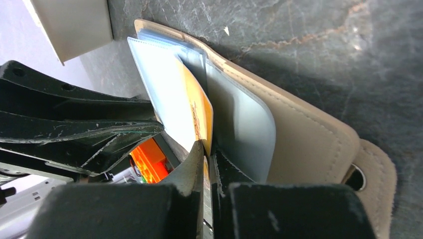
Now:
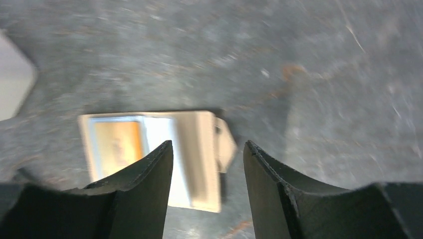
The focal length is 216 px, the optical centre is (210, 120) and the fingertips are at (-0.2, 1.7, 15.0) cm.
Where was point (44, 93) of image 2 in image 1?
[115, 4]
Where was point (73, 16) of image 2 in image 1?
out of view
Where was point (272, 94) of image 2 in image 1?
out of view
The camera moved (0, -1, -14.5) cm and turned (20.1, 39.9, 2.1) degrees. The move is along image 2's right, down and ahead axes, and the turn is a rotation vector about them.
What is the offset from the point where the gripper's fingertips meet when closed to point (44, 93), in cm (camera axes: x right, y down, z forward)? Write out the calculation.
Match in image 1: (115, 4)
Lens distortion: small
With the camera's turn undone = (115, 4) rotated by (-20.1, -39.9, -2.1) degrees = (-167, 43)
Disparity in x = -167 - 44 = -211 px
Pixels from centre = -167 - 210 = -377 px
Depth = (focal length × move right - pixels from centre × move ahead) / disparity = (216 × 0 - (-377) × (-14.5)) / (-211) = (0 - 5466.5) / (-211) = -5466.5 / (-211) = 25.9 cm
Right of the camera ≈ -20.1 cm
Down from the camera ≈ -3.2 cm
Offset = (right, down, depth) - fingertips = (-20.1, -3.2, 25.9) - (-0.2, 1.7, 15.0) = (-19.9, -4.9, 10.9) cm
Between the fingers? no
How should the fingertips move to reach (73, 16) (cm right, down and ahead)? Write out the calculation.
Match in image 1: out of view, so can't triangulate
Depth ≈ 22.9 cm
Right of the camera ≈ -14.7 cm
Down from the camera ≈ -11.1 cm
Offset = (right, down, depth) - fingertips = (-14.7, -11.1, 22.9) - (-0.2, 1.7, 15.0) = (-14.5, -12.8, 7.9) cm
Between the fingers? no
